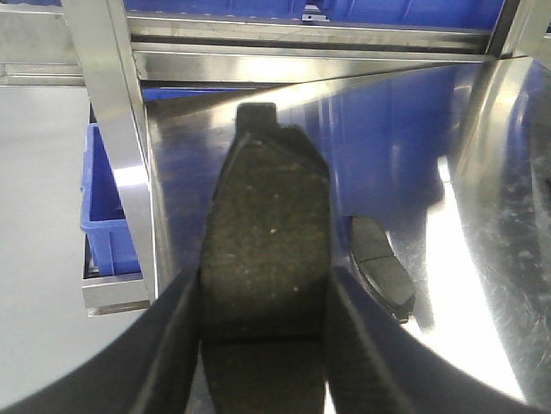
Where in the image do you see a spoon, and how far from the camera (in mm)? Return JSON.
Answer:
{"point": null, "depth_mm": null}
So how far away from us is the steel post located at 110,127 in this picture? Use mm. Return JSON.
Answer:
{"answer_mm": 584}
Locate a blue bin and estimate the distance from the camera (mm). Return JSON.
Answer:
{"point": [104, 215], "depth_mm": 873}
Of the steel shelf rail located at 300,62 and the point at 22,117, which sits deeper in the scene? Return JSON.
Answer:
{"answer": "point at 22,117"}
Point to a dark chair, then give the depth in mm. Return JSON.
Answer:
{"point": null, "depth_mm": null}
